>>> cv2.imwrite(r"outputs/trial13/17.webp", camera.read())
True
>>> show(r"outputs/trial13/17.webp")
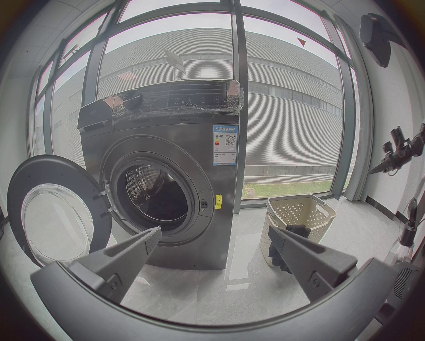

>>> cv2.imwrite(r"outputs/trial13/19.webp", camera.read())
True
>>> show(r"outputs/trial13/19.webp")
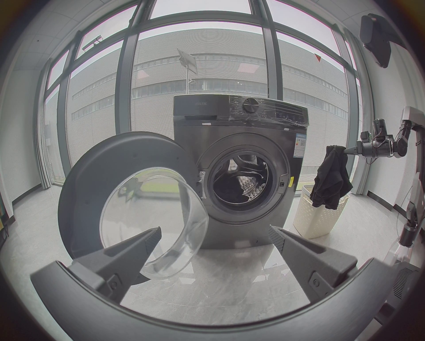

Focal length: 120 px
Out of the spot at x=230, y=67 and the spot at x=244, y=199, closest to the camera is the spot at x=244, y=199.
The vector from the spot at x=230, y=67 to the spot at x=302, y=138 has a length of 37.4 inches.
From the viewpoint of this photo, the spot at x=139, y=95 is 36.4 inches away.
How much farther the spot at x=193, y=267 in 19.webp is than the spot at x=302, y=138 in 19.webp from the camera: 3.8 inches.
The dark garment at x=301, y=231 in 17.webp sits 14.4 inches from the camera.
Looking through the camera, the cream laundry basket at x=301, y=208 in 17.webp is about 25.2 inches away.
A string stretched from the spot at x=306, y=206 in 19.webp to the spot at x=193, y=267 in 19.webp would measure 33.2 inches.
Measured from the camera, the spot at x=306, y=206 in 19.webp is 25.9 inches away.
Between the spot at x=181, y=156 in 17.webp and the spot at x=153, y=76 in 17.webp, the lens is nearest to the spot at x=181, y=156 in 17.webp.
